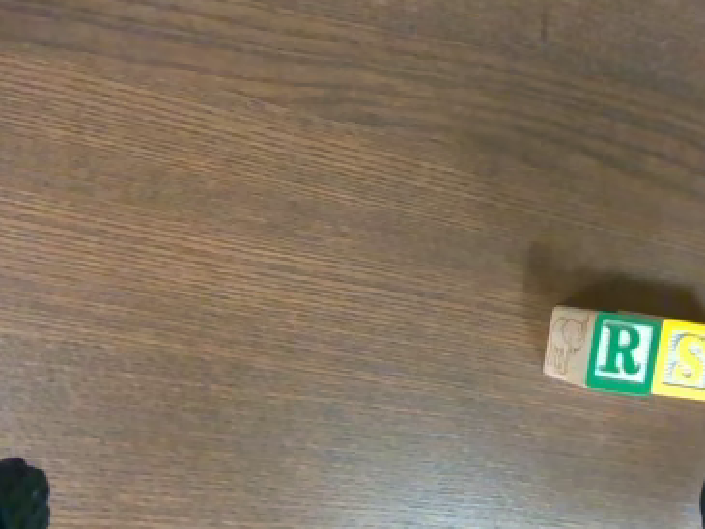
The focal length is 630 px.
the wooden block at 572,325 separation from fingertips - 17.9 centimeters
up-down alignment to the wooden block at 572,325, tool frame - 5.9 centimeters down
